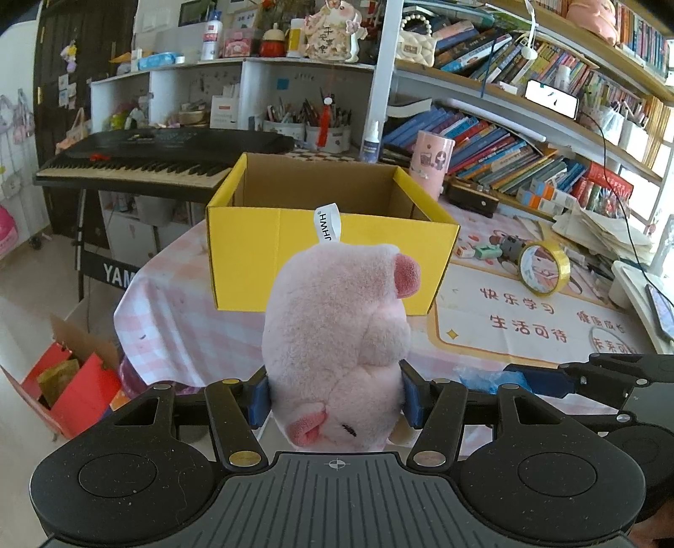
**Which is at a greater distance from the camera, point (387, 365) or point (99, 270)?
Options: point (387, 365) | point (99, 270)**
point (99, 270)

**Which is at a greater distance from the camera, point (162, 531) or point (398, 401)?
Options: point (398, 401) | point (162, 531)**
point (398, 401)

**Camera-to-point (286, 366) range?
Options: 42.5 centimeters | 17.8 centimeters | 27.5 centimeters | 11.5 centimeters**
11.5 centimeters

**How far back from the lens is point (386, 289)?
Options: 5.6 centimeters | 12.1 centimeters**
12.1 centimeters

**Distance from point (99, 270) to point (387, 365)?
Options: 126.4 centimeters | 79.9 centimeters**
126.4 centimeters

